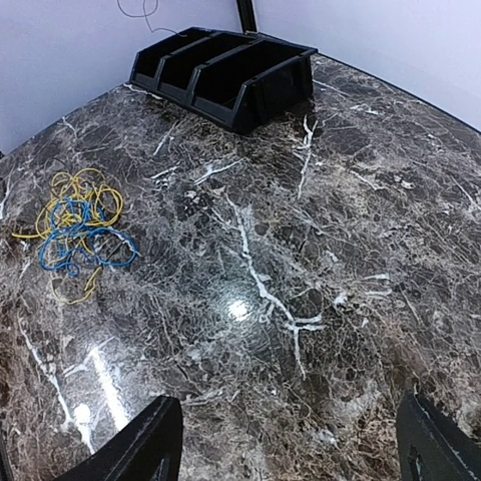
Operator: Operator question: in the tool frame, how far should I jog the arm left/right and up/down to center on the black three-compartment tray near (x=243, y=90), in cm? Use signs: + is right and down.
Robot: (-6.0, -8.5)
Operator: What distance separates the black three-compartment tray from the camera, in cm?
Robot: 40.9
